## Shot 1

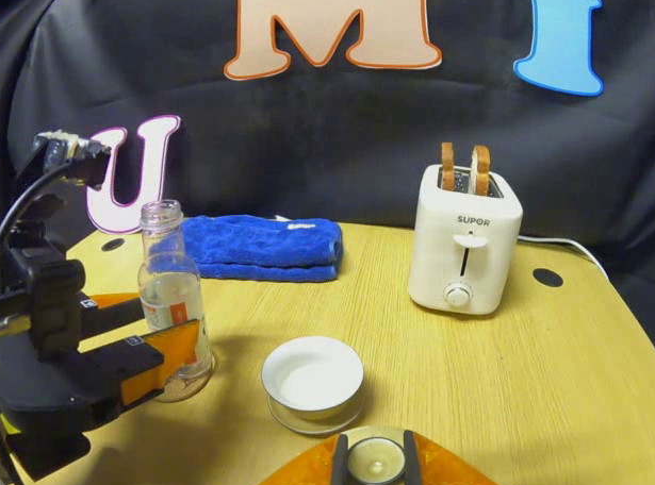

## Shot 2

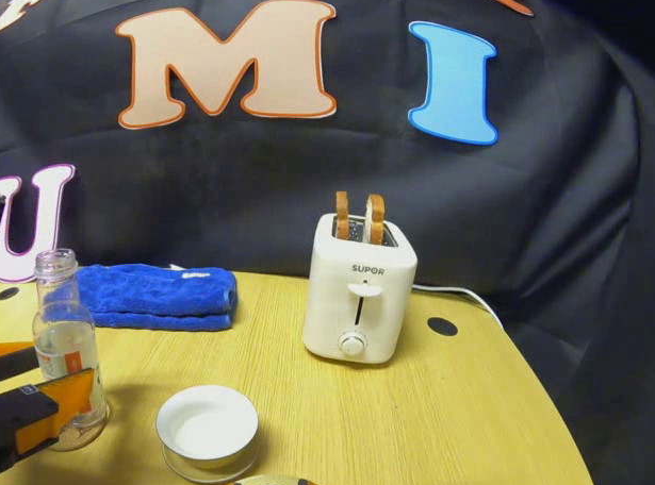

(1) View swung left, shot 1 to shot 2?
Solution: No.
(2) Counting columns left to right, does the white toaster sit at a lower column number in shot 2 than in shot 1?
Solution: Yes.
